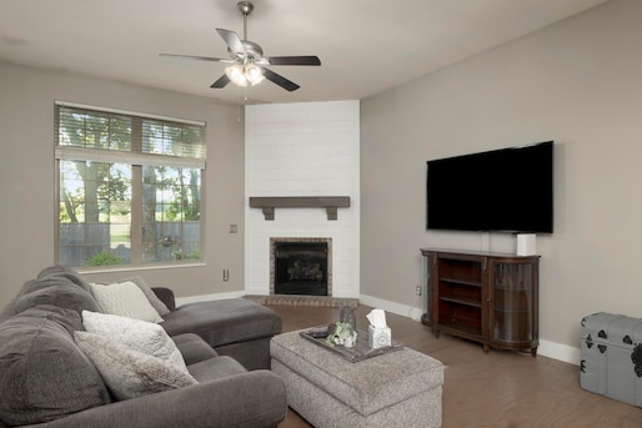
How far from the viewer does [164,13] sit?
3382 millimetres

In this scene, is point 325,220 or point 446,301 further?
point 325,220

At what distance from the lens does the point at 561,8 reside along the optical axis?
3.12 metres

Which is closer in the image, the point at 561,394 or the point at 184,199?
the point at 561,394

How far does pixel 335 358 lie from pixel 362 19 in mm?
2807

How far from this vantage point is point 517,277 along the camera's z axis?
3.42m

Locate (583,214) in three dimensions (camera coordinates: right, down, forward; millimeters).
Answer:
(2221, 1, 3159)

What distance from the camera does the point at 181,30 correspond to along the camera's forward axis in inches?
145

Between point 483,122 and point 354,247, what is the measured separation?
2526 millimetres

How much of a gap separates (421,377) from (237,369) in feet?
3.19

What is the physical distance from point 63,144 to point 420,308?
4.71 meters

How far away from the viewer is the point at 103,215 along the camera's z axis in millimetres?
5069

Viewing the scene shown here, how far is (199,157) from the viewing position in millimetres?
5639

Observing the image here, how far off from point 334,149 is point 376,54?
1.81m

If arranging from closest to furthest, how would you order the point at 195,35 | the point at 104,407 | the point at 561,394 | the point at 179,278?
the point at 104,407
the point at 561,394
the point at 195,35
the point at 179,278

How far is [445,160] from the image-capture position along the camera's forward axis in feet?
14.2

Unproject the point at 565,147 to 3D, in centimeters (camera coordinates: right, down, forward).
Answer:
(214, -58, 329)

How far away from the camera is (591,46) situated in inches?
123

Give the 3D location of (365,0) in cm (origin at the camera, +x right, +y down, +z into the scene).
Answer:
(36, -170, 311)

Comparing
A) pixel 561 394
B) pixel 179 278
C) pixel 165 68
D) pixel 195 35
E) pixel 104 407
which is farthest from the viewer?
pixel 179 278

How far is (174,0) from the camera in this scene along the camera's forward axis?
3.19m

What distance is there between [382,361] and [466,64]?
3.39m
